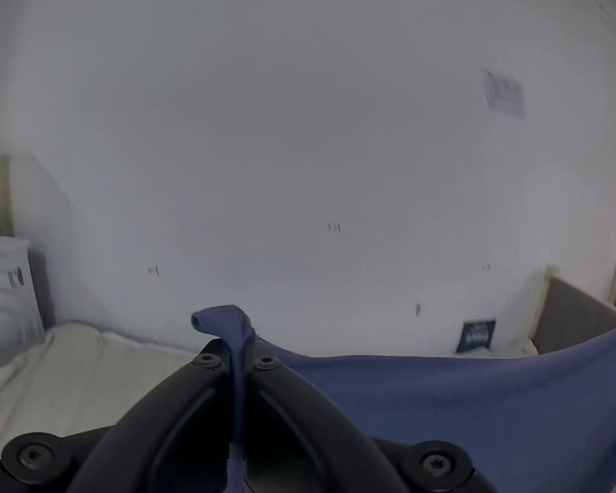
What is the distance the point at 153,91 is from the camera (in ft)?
2.597

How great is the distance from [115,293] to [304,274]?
2.535ft

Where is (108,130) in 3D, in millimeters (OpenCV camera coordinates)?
(-729, -431, 817)

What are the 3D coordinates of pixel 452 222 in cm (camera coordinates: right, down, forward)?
(51.5, -7.2, 94.2)

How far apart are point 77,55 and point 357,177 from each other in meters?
1.240

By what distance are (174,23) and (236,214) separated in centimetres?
75.4

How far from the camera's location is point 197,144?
33.46 inches

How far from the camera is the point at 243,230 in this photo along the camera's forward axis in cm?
92.5

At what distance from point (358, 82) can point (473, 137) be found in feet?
1.484

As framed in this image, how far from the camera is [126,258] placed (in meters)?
0.943

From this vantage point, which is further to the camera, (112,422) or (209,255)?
(209,255)

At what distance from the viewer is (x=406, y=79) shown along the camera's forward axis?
819 mm

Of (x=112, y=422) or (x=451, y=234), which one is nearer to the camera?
(x=112, y=422)

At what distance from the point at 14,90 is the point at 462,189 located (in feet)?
6.761

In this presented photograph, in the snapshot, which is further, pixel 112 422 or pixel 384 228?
pixel 384 228

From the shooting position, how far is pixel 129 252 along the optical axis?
93.8 cm

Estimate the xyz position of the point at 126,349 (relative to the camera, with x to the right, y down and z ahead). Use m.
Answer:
(-0.614, 0.385, 0.828)

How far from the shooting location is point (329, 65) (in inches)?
31.55

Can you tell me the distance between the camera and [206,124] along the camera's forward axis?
0.834 metres

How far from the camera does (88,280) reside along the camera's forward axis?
0.967 metres

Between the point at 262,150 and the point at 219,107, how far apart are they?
20.7cm
